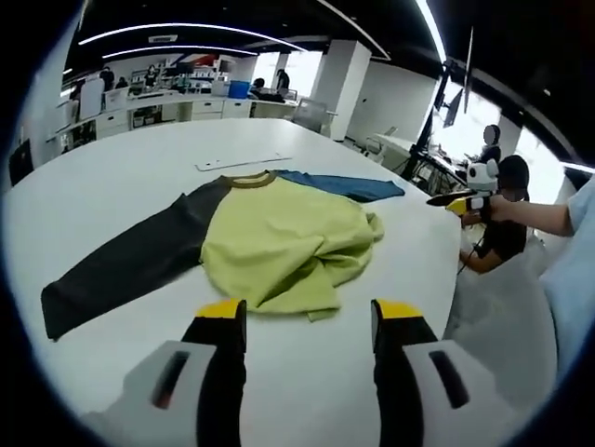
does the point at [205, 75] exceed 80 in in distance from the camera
Yes.
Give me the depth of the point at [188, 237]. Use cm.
Approximately 23.9 cm.
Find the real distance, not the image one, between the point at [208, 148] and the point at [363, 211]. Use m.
It comes to 0.474 m.
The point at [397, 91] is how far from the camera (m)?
Around 3.798 m.
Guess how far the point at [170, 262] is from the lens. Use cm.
Close to 19.4 cm.
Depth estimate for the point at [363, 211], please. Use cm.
Looks like 41.8 cm.
